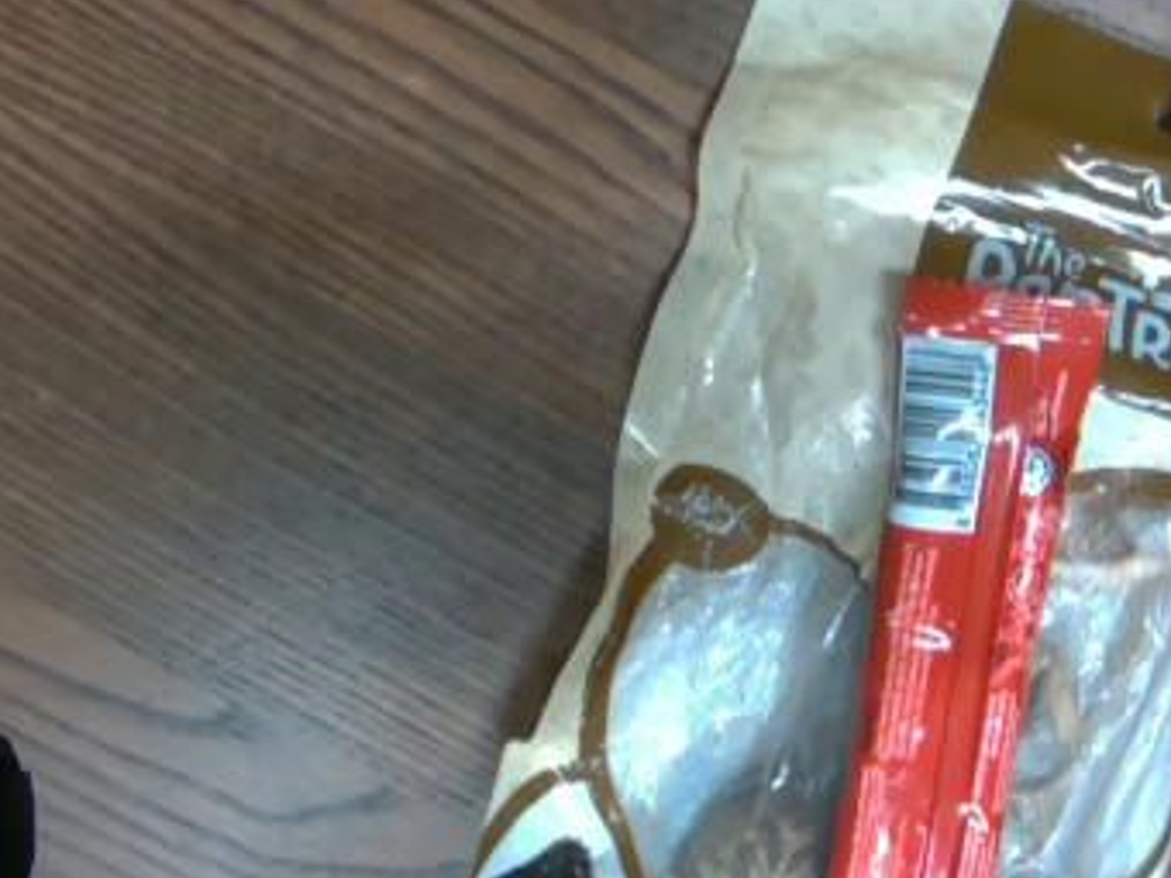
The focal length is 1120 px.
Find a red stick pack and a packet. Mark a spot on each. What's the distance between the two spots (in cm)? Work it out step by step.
Red stick pack: pixel (997, 346), depth ≈ 18.7 cm
Packet: pixel (952, 139), depth ≈ 19.7 cm
Offset in the image plane ≈ 3.7 cm
Depth offset = 19.7 - 18.7 = 1.0 cm
Total distance = sqrt(offset in the image plane^2 + depth offset^2) = sqrt(3.7^2 + 1.0^2) = 3.8 cm
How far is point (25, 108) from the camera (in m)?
0.218
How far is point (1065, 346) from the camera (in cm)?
18.6
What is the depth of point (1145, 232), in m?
0.195
